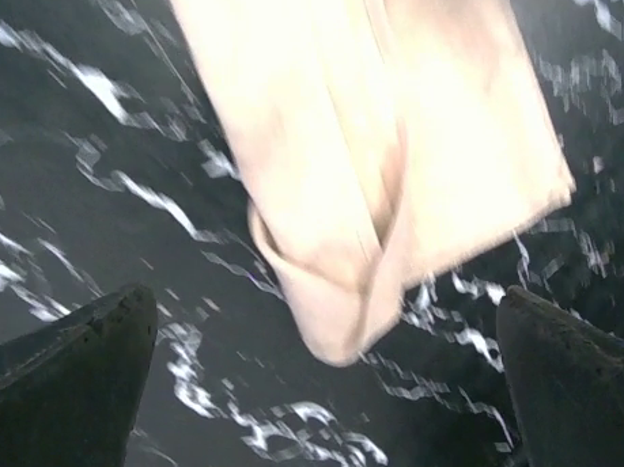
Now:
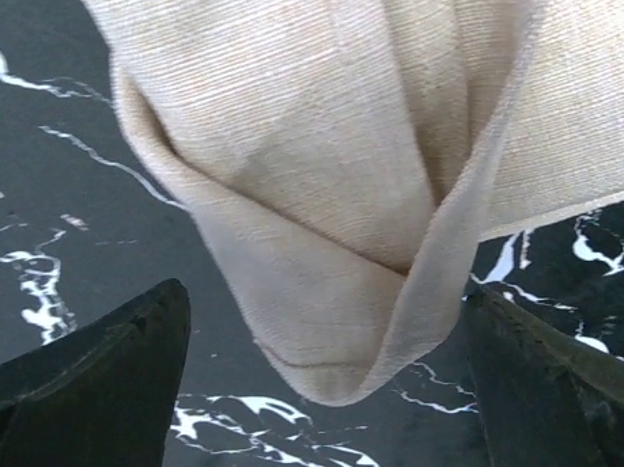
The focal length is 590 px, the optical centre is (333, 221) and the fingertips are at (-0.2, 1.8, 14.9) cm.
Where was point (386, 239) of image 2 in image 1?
[361, 280]
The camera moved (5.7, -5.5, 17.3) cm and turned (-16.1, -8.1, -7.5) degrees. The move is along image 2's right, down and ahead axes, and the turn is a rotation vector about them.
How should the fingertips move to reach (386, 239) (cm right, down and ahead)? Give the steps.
Same point in image 1: (361, 280)
Lens distortion: small
With the camera's turn undone = (361, 280) rotated by (16.1, 8.1, 7.5) degrees = (450, 122)
Parallax in y = 122 − 239 = -117 px
Pixels from centre = 122 − 221 = -99 px
Depth = (focal length × move down − pixels from centre × move ahead) / parallax = (590 × (-5.5) − (-99) × 17.3) / (-117) = (-3245 − (-1712.7)) / (-117) = -1532.3 / (-117) = 13.1 cm
Right of the camera = (x − centre x) × depth / focal length = (386 − 333) × 13.1 / 590 = 1.2 cm
Down from the camera = (y − centre y) × depth / focal length = (239 − 221) × 13.1 / 590 = 0.4 cm
From the fingertips = (right, down, depth) − fingertips = (1.2, 0.4, 13.1) − (-0.2, 1.8, 14.9) = (1.4, -1.4, -1.8) cm
If I closed now, would that point be between the fingertips? no
